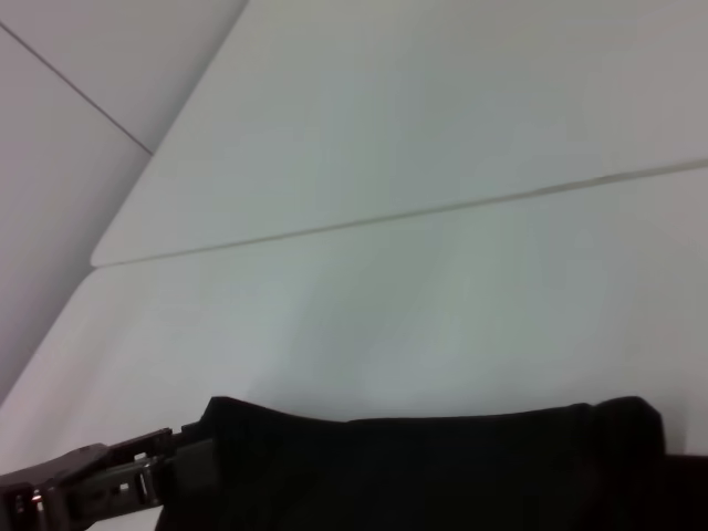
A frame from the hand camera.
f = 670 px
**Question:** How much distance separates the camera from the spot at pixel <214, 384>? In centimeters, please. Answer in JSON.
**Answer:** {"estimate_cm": 45.6}

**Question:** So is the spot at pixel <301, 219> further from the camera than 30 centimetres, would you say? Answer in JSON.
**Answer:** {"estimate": true}

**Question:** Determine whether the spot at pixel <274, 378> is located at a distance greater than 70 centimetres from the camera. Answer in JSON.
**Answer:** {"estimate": false}

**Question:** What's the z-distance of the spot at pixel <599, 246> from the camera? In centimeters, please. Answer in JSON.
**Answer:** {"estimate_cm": 32.8}

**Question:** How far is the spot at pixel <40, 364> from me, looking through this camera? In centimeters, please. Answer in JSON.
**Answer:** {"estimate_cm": 65.9}

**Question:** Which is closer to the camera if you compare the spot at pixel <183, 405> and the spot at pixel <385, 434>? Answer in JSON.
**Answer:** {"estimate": "spot at pixel <385, 434>"}

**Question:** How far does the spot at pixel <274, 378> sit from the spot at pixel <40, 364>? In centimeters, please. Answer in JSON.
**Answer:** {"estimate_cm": 35.2}

